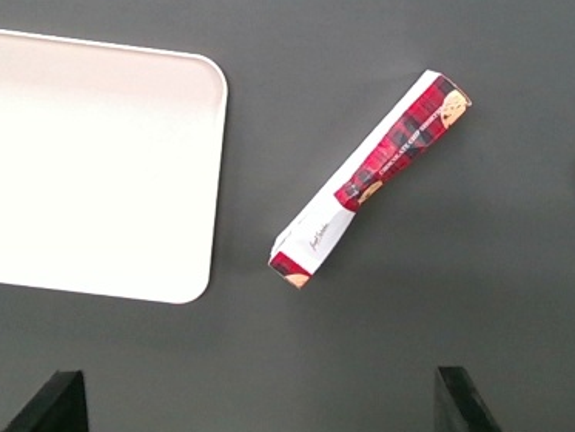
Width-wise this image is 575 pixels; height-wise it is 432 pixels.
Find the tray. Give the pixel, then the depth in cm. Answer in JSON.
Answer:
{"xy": [34, 158], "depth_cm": 59.4}

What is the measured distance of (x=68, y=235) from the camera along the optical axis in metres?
0.618

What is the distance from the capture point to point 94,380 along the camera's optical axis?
661 millimetres

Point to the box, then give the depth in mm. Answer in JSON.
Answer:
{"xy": [369, 178], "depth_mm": 550}

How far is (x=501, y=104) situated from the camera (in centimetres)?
58.4

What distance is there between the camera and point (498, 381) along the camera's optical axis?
664mm

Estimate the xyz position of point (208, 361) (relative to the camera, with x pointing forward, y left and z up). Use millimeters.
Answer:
(653, 84, -155)

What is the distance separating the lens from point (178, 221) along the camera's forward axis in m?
0.612

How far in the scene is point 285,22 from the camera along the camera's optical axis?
56.1 centimetres

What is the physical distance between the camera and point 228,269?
0.632m

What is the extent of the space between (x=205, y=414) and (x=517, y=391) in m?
0.344

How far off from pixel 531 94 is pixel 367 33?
0.174m

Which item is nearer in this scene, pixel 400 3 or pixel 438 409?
pixel 438 409

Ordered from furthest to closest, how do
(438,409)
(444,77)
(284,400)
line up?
(284,400) > (444,77) > (438,409)

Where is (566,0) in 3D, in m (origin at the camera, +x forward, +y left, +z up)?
(0.558, -0.270, 0.208)

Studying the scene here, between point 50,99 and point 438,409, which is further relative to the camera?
point 50,99

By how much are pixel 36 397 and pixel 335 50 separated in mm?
489

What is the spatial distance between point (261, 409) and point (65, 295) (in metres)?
0.243

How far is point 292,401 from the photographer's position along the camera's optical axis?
2.189 ft
